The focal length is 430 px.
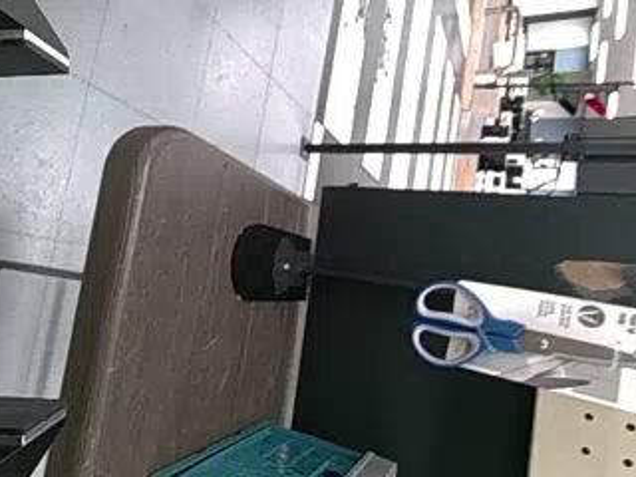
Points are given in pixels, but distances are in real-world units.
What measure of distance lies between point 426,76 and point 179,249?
12.408 feet

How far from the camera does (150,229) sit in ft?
1.002

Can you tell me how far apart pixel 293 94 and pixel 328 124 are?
36.3cm

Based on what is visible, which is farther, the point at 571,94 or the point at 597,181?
the point at 571,94

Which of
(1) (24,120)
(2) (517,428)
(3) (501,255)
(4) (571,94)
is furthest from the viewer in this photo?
(4) (571,94)

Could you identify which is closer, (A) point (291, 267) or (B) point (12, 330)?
(A) point (291, 267)

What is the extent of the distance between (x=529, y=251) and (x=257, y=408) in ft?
1.111

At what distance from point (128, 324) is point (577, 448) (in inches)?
15.63

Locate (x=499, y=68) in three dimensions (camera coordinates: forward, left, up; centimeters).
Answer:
(412.3, -167.2, 157.9)

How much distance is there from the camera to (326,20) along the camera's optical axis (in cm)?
204.6

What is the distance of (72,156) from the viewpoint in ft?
3.234

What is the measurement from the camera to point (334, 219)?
567mm

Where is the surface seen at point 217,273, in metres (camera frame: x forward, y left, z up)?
(0.386, 0.092, -0.032)

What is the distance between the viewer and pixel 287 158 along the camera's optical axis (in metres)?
1.906

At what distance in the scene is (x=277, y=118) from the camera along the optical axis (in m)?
1.791

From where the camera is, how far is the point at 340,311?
0.542 metres

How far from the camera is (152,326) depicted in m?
0.314
